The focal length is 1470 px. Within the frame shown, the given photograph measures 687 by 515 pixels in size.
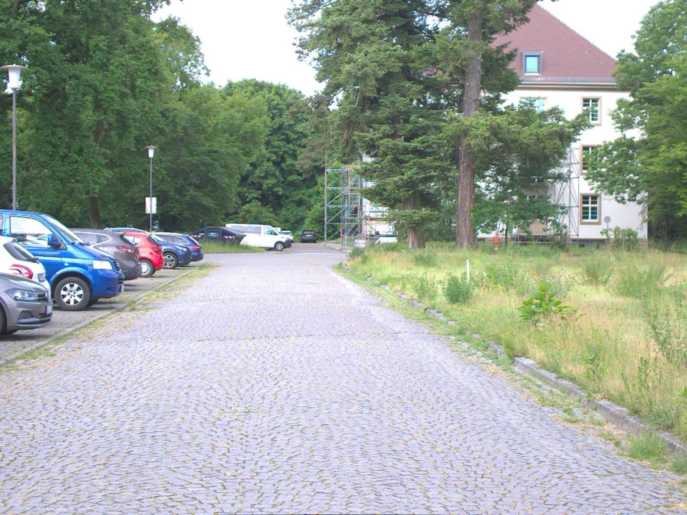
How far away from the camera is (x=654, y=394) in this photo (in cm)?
1200

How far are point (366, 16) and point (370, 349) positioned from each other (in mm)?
52656

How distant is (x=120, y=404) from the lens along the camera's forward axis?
12.5 metres

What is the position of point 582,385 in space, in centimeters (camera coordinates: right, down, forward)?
(236, 126, 1456)

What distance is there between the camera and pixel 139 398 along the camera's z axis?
43.0ft

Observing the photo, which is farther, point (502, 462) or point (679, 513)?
point (502, 462)

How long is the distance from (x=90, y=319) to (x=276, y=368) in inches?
409

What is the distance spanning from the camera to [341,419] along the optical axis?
38.6 feet

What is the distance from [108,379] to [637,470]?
6875 millimetres

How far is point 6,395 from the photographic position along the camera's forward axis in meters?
13.6

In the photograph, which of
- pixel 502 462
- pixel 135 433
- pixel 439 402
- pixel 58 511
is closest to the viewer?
pixel 58 511

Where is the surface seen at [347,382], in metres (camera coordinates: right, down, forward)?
(0.03, 1.22, 14.39)

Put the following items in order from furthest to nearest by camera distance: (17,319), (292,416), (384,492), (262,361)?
1. (17,319)
2. (262,361)
3. (292,416)
4. (384,492)

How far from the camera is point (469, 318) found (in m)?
24.1

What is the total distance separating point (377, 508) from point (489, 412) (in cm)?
456

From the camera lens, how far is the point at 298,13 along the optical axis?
2901 inches

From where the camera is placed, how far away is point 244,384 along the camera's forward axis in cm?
1425

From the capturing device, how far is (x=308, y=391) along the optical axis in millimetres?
13427

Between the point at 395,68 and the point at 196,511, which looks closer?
the point at 196,511

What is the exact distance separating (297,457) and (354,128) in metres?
61.1

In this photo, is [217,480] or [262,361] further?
[262,361]

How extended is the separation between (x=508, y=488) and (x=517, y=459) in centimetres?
107

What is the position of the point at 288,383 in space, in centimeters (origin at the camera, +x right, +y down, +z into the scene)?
(-53, 120, 1421)
